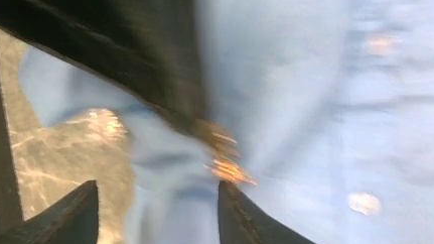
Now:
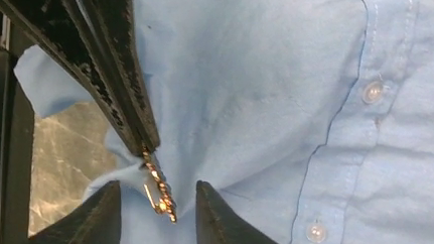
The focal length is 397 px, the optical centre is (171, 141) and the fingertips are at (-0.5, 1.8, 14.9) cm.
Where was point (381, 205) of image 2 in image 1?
[422, 160]
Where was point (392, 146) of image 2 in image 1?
[418, 95]
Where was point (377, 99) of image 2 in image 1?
[388, 51]
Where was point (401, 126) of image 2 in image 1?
[423, 74]
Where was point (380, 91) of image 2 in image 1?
[388, 42]
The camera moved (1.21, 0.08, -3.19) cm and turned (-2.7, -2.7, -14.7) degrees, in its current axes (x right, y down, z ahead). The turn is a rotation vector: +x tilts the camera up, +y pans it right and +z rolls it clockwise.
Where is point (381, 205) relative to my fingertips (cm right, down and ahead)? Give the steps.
In image 1: (422, 160)
Lens distortion: small
With the camera's turn undone = (422, 160) rotated by (2.7, 2.7, 14.7) degrees = (436, 209)
Parallax in x = 436 - 381 = 55 px
Pixels from centre = 436 - 171 = 265 px
Depth = (focal length * move right - pixels from centre * move ahead) / parallax = (397 * 1.21 - 265 * (-3.19)) / 55 = (480.37 - (-845.35)) / 55 = 1325.72 / 55 = 24.1 cm
Right of the camera = (x - centre x) * depth / focal length = (381 - 171) * 24.1 / 397 = 12.7 cm
Down from the camera = (y - centre y) * depth / focal length = (205 - 141) * 24.1 / 397 = 3.9 cm
From the fingertips = (right, down, depth) - fingertips = (12.7, 3.9, 24.1) - (-0.5, 1.8, 14.9) = (13.2, 2.1, 9.2) cm
Would closing now pinch that exact spot? no
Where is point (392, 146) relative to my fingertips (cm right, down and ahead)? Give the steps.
In image 1: (418, 95)
Lens distortion: small
With the camera's turn undone = (418, 95) rotated by (2.7, 2.7, 14.7) degrees = (452, 143)
Parallax in x = 452 - 392 = 60 px
Pixels from centre = 452 - 171 = 281 px
Depth = (focal length * move right - pixels from centre * move ahead) / parallax = (397 * 1.21 - 281 * (-3.19)) / 60 = (480.37 - (-896.39)) / 60 = 1376.76 / 60 = 22.9 cm
Right of the camera = (x - centre x) * depth / focal length = (392 - 171) * 22.9 / 397 = 12.7 cm
Down from the camera = (y - centre y) * depth / focal length = (146 - 141) * 22.9 / 397 = 0.3 cm
From the fingertips = (right, down, depth) - fingertips = (12.7, 0.3, 22.9) - (-0.5, 1.8, 14.9) = (13.2, -1.5, 8.0) cm
Would closing now pinch that exact spot? no
